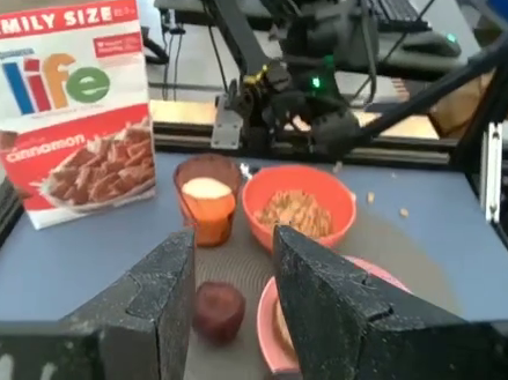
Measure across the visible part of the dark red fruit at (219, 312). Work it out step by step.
Physical size ≈ 6.6 cm
Edge pixels: (216, 344), (222, 282)
Apparent size = √((222 - 216)² + (344 - 282)²) = 62 px
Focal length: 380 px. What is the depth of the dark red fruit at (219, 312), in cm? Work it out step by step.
Distance from the camera = focal length × physical size / apparent size = 380 × 6.6 / 62 = 40.5 cm
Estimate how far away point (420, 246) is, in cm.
53.0
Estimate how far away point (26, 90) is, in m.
0.417
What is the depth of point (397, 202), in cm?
59.4
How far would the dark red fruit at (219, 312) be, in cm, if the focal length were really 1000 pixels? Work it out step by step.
Distance from the camera = focal length × physical size / apparent size = 1000 × 6.6 / 62 = 106.5 cm
